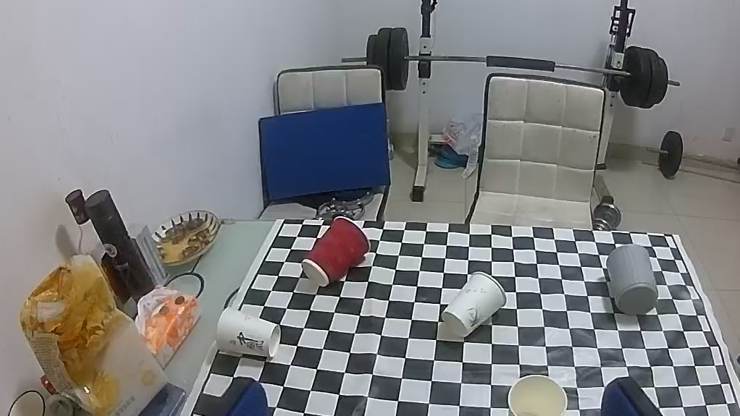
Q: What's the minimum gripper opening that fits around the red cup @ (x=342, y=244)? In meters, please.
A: Approximately 0.08 m
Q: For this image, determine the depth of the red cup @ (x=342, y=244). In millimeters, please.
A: Approximately 782 mm
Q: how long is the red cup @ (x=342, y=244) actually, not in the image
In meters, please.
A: Approximately 0.12 m
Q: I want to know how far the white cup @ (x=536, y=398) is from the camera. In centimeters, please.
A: Approximately 53 cm
